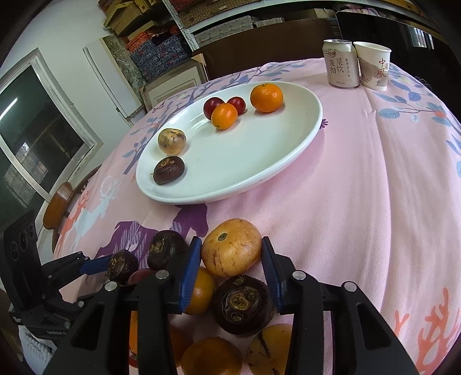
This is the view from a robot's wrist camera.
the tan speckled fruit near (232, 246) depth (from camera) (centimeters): 10.5
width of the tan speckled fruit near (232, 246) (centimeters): 4.2
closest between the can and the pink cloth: pink cloth
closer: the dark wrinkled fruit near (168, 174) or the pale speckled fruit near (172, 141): dark wrinkled fruit
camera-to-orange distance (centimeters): 20.8
